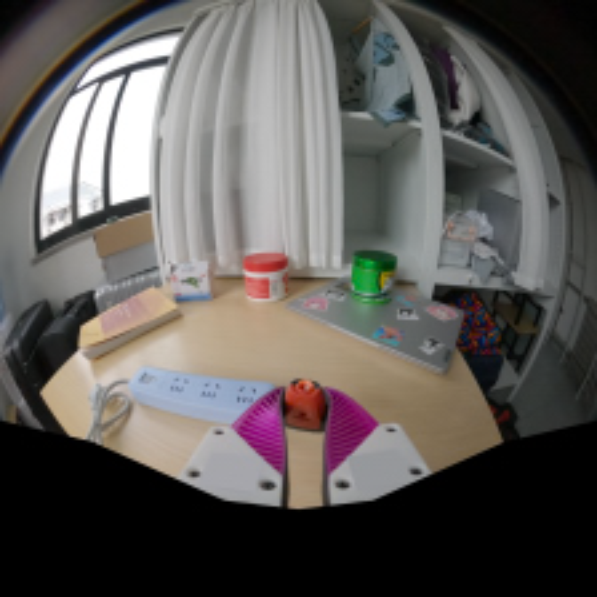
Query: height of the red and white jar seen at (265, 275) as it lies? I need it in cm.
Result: 8.9 cm.
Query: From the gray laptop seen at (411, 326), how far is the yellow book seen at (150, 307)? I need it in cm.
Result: 51.3 cm.
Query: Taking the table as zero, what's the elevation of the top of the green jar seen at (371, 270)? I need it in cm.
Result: 10.2 cm.
